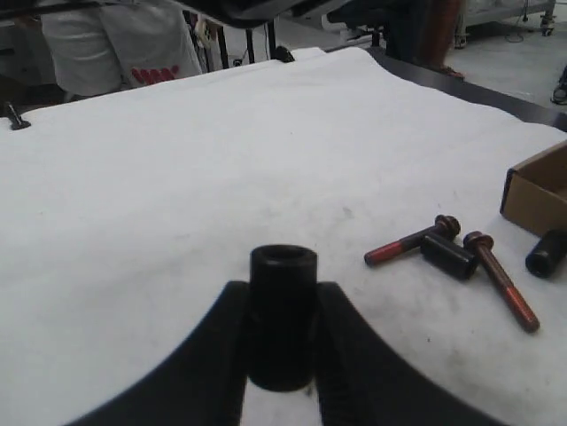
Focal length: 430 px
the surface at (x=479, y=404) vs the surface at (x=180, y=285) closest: surface at (x=479, y=404)
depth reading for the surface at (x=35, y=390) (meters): 0.241
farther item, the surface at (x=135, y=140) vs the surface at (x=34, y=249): surface at (x=135, y=140)
